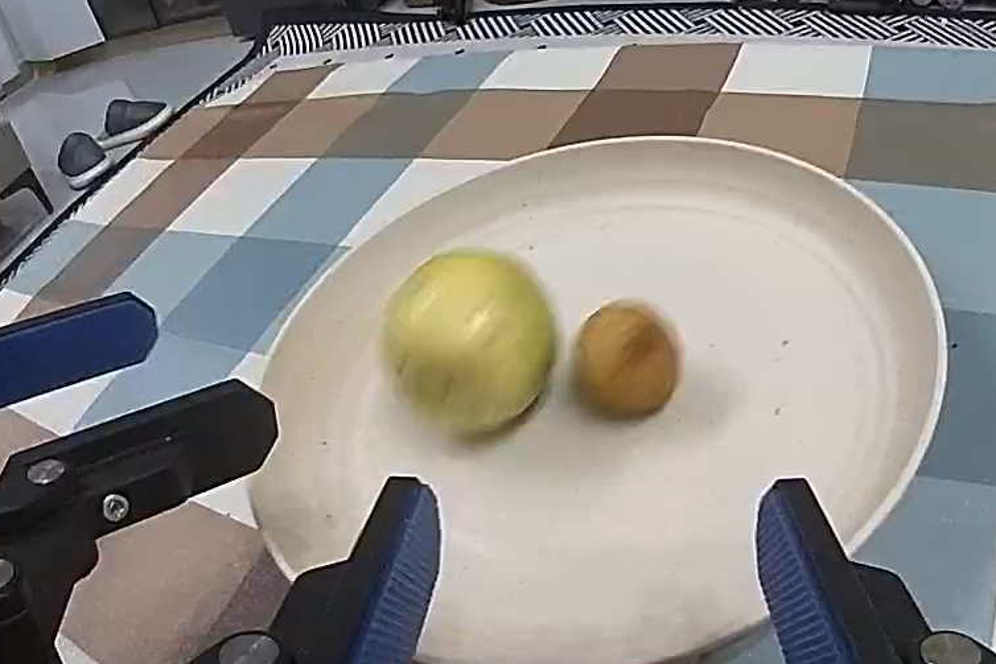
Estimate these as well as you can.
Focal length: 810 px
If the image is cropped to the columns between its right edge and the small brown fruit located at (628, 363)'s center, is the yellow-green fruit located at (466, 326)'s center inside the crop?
no
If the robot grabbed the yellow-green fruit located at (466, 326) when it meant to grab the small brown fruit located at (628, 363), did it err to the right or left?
left
